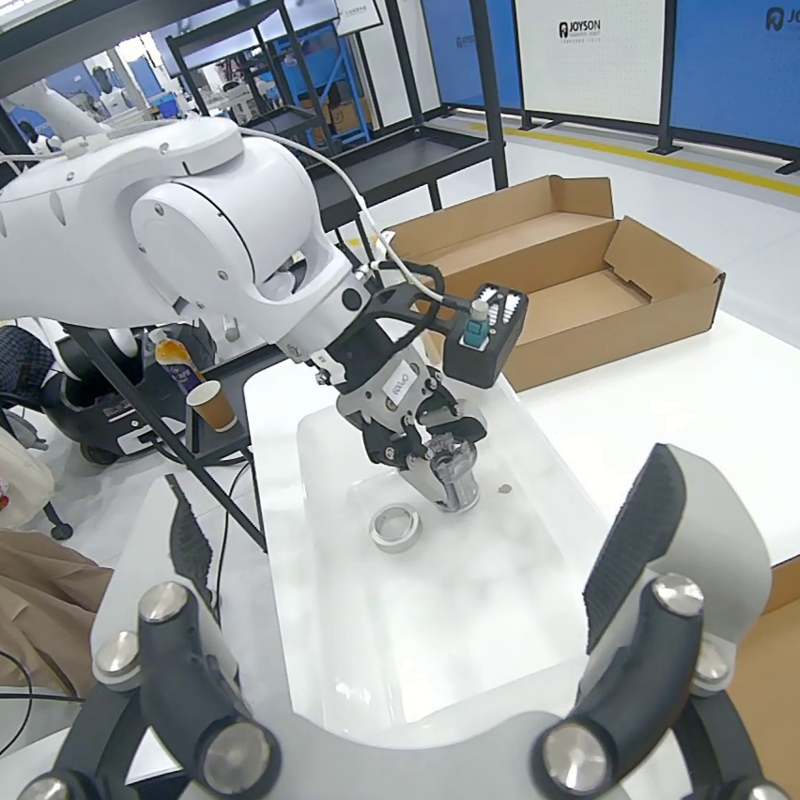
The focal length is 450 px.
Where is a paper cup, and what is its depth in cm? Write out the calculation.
Position in the image: (208, 399)
Edges: (200, 385), (223, 431)
Apparent size = sqrt((223 - 200)^2 + (431 - 385)^2) = 51 px
Real size ≈ 12.4 cm
Depth = focal length * real size / apparent size = 450 * 12.4 / 51 = 109.4 cm
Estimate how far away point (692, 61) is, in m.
2.016
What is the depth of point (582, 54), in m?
2.539
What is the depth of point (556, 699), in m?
0.286
